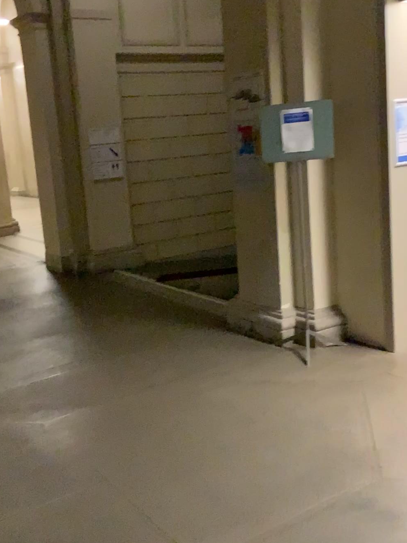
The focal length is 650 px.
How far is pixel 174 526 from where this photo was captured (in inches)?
112

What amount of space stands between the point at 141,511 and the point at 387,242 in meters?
2.61

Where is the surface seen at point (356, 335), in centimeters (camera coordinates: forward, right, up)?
(502, 116, -48)

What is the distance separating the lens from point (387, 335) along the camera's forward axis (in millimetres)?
4779

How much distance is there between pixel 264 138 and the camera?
4.85 meters

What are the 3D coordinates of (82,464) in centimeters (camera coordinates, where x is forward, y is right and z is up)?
(342, -63, -100)

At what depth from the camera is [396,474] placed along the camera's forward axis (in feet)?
10.3

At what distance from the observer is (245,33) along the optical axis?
4.90m

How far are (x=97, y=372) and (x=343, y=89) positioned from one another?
2717 mm

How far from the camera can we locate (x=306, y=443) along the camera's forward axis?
3.48 m

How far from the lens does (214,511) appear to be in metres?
2.94

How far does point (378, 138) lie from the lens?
452 cm

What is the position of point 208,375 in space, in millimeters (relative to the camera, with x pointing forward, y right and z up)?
(4562, 34, -718)

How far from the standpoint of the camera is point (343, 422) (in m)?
3.70
